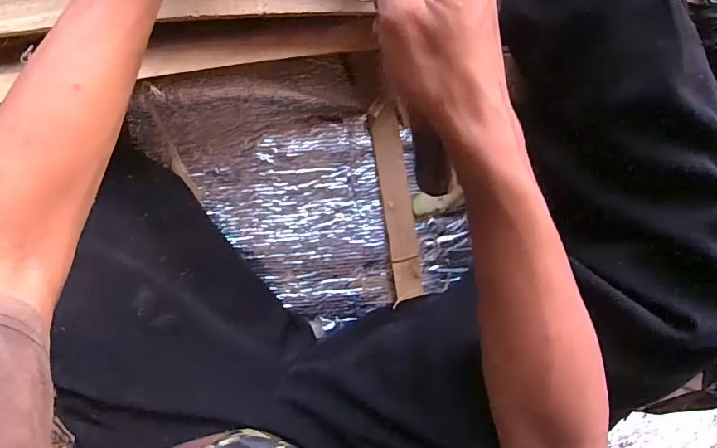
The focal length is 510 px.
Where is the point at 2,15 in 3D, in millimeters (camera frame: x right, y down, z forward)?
(-268, -165, 300)

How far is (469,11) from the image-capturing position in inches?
8.77

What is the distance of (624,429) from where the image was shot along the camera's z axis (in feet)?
1.970

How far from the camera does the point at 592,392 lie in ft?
0.895

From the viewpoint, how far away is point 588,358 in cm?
27.3

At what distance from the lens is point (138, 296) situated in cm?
40.1

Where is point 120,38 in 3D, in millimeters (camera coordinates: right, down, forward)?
(-121, -98, 233)

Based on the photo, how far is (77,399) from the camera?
372mm

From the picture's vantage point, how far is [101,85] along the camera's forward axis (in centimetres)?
23.0

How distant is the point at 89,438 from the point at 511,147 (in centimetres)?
39.3

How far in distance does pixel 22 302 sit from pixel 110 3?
16.2 centimetres

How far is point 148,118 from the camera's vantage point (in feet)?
1.425

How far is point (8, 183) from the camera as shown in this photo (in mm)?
204

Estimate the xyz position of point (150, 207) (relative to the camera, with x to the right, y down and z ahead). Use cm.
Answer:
(-19.6, -1.5, 45.4)
